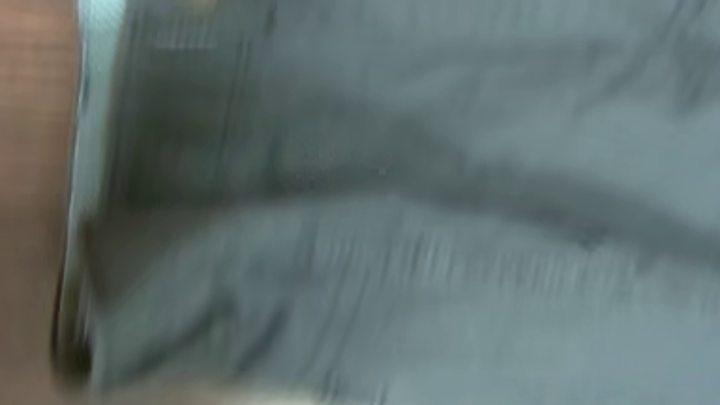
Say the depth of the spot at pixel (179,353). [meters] I'd say 0.240 m.
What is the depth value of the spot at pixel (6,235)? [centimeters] Close to 22.2 cm.
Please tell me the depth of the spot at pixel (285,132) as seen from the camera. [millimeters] 228 mm from the camera.
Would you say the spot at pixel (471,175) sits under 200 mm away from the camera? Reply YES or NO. NO
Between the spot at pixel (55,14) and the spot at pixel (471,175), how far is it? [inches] It's about 6.2 in.
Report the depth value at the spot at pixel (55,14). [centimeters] 20.9 cm.
